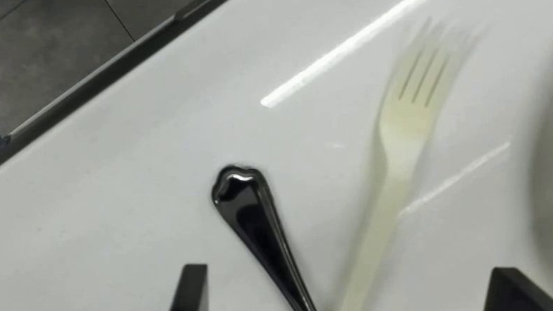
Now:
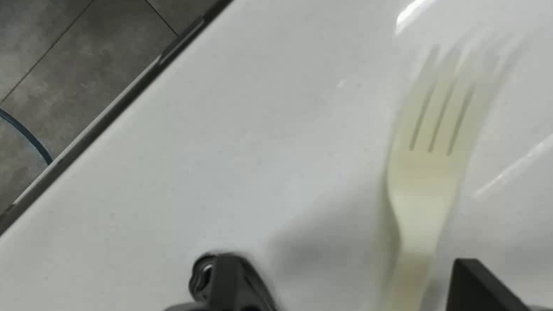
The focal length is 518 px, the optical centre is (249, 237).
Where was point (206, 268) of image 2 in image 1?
[230, 176]
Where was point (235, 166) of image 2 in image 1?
[265, 92]
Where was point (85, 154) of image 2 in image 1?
[142, 65]
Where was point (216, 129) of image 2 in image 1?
[255, 59]
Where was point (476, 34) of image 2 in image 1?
[455, 17]
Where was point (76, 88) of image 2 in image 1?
[17, 68]
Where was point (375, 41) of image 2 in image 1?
[385, 9]
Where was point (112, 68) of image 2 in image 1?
[57, 54]
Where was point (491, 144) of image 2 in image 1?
[456, 104]
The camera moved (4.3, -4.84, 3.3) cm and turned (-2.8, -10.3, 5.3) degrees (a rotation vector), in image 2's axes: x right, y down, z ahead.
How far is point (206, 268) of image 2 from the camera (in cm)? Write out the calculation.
Match in image 1: (230, 176)
Lens distortion: small
With the camera's turn undone = (230, 176) rotated by (2.8, 10.3, -5.3) degrees = (317, 147)
Disparity in y = 147 - 268 = -121 px
Pixels from centre = 147 - 237 = -90 px
Depth = (focal length * move down - pixels from centre * move ahead) / disparity = (518 * (-4.84) - (-90) * 3.3) / (-121) = (-2507.12 - (-297)) / (-121) = -2210.12 / (-121) = 18.3 cm
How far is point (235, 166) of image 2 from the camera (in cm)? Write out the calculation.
Match in image 1: (265, 92)
Lens distortion: small
With the camera's turn undone = (265, 92) rotated by (2.8, 10.3, -5.3) degrees = (345, 56)
Disparity in x = 345 - 235 = 110 px
Pixels from centre = 345 - 249 = 96 px
Depth = (focal length * move right - pixels from centre * move ahead) / disparity = (518 * 4.3 - 96 * 3.3) / 110 = (2227.4 - 316.8) / 110 = 1910.6 / 110 = 17.4 cm
